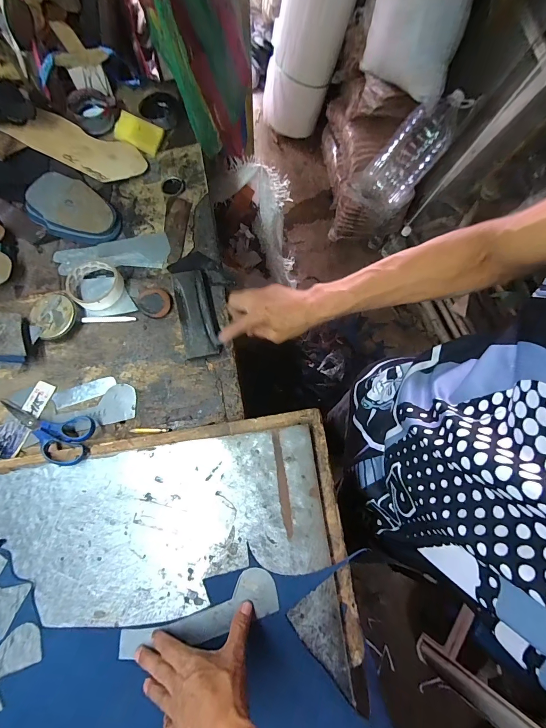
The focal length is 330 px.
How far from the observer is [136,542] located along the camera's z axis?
437 mm

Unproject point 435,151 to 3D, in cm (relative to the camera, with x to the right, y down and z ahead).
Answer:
(62.7, -82.0, 125.9)

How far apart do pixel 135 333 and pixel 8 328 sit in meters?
0.183

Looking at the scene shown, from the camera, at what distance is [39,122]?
59.7 cm

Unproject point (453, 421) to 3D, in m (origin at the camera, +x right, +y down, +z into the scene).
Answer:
(0.168, 0.053, 0.303)

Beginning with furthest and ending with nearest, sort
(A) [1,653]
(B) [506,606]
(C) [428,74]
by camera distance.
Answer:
(C) [428,74] → (A) [1,653] → (B) [506,606]

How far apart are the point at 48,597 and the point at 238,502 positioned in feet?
0.888

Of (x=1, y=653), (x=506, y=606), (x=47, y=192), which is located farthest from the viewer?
(x=47, y=192)

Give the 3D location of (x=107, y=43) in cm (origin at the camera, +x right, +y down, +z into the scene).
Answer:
(-30.4, -59.0, 59.9)

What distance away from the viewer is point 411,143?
123.6 cm

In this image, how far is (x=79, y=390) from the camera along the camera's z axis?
0.512m

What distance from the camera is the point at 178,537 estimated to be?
17.24 inches

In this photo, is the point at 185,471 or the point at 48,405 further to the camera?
the point at 48,405

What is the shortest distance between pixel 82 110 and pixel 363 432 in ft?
2.710

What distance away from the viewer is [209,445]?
45.7 cm

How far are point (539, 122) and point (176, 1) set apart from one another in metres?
1.446

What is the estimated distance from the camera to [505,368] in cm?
28.9

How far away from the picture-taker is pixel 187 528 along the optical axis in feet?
1.440

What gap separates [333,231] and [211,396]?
4.242 ft

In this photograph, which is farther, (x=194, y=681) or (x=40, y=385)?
(x=40, y=385)

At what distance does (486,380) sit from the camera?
0.305m

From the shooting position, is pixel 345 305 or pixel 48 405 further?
pixel 48 405

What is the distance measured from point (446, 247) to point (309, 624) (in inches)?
19.42
